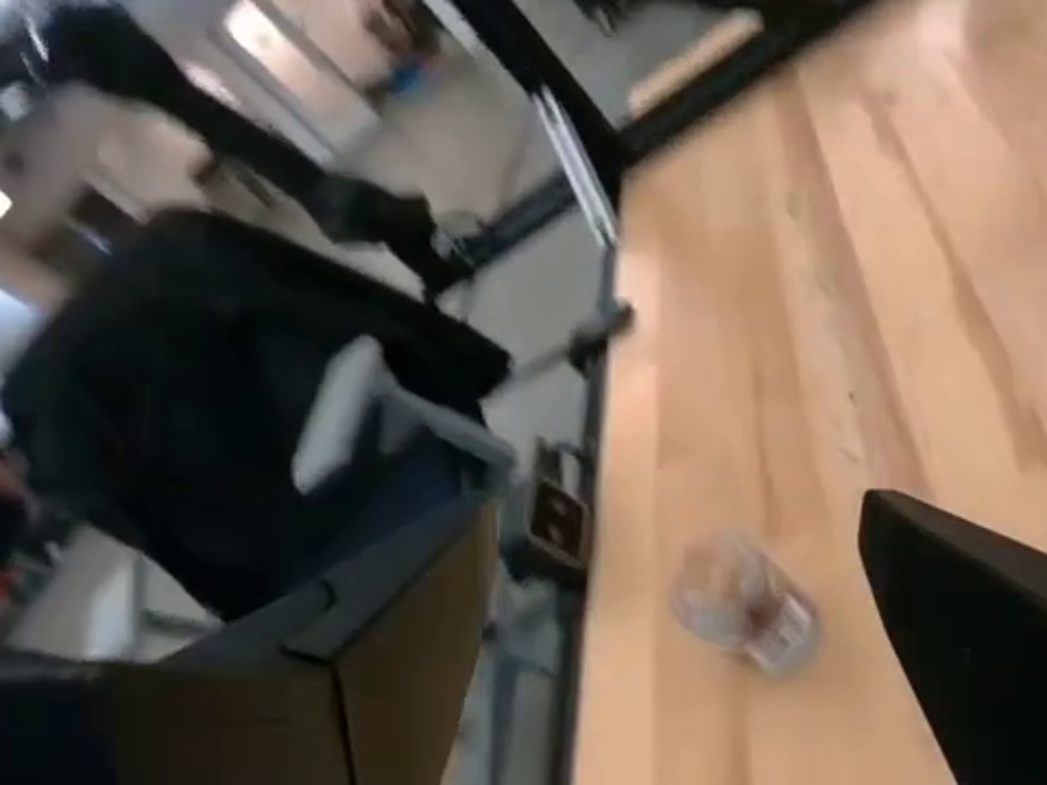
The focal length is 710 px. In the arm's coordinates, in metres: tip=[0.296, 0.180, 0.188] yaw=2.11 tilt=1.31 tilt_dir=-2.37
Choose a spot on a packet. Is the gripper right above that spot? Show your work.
Packet: pixel (747, 609)
Where the gripper would land: below the image
Error right in the image ≈ -0.072 m
Error up in the image ≈ 0.088 m
Image right, in the arm's axes = (cos(yaw), sin(yaw)) = (cos(2.11), sin(2.11)) = (-0.513, 0.858)
Image up, in the arm's axes = (-sin(yaw), cos(yaw)) = (-0.858, -0.513)
Move = error right · image right + error up · image up = -0.072 · (-0.513, 0.858) + 0.088 · (-0.858, -0.513) = (-0.039, -0.107) m
New position = tip + move = (0.296, 0.180) + (-0.039, -0.107) = (0.257, 0.073) m
Length of the move = √((-0.039)² + (-0.107)²) = 0.114 m
Lined up (within 0.02 m)? 0.114 ≥ 0.02, so no
